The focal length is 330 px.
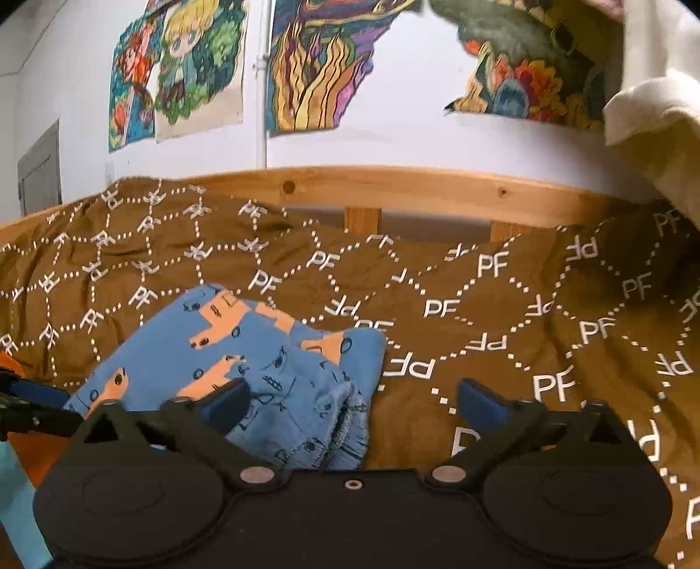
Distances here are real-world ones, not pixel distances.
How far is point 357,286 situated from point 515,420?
0.966 ft

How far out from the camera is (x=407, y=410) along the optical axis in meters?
0.190

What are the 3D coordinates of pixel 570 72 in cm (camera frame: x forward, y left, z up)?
(29.5, -30.3, 32.2)

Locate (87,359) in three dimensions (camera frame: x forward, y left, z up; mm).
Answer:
(264, 290, -61)

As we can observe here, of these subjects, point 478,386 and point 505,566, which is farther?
point 478,386

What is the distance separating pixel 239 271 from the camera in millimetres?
370

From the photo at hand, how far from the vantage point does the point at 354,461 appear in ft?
0.512

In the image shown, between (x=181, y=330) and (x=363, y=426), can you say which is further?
(x=181, y=330)

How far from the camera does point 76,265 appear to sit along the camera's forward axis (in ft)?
1.005

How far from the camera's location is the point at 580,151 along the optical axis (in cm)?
33.8

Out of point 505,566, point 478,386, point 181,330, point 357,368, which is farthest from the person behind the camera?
point 181,330

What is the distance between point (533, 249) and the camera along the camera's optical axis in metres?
0.289

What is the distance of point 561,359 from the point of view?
0.195 meters

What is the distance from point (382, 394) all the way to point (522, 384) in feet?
0.315

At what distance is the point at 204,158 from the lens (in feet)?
1.804

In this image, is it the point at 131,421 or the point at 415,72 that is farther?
the point at 415,72

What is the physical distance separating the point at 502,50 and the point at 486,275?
33.2 centimetres

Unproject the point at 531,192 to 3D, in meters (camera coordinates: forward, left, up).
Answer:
(0.331, -0.209, 0.131)

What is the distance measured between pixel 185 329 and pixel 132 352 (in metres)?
0.048

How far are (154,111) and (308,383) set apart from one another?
0.729 metres

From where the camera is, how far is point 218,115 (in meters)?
0.502

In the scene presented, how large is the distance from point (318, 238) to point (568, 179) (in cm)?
35.7

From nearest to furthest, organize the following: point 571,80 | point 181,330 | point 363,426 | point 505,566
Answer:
point 505,566
point 363,426
point 181,330
point 571,80
